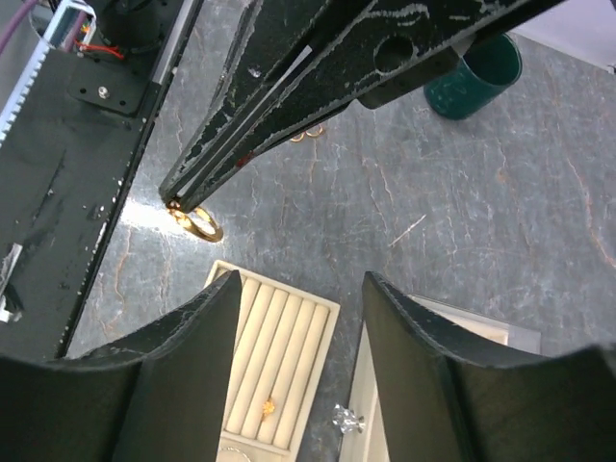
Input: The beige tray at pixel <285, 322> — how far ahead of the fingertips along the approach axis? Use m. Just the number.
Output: 0.095
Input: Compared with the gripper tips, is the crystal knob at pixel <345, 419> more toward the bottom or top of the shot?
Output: bottom
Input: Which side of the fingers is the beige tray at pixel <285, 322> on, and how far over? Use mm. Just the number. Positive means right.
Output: -18
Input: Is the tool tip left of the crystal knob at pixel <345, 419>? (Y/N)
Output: Y
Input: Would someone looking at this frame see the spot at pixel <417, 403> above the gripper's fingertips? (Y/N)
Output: N
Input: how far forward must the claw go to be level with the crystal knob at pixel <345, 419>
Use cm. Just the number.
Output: 0.7
